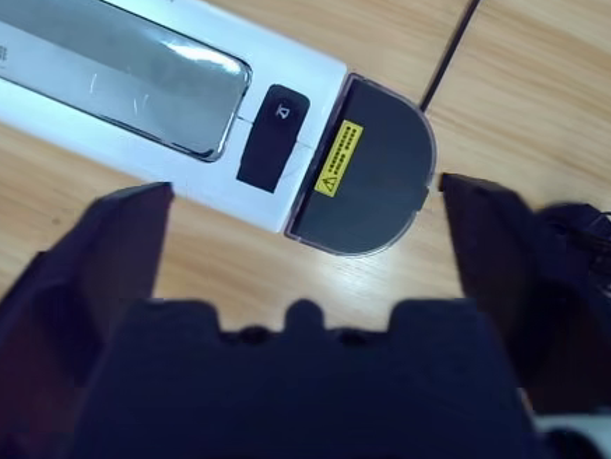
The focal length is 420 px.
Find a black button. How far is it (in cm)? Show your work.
Position in the image: (277, 123)
Edges: (253, 186), (291, 89)
Span in pixels = sqrt((291 - 253)^2 + (186 - 89)^2) = 104 px
Physical span ≈ 4.8 cm
Depth = focal length * physical span / span in pixels = 420 * 4.8 / 104 = 19.4 cm
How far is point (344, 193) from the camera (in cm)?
24.7
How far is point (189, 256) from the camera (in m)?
0.420
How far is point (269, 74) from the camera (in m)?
0.191
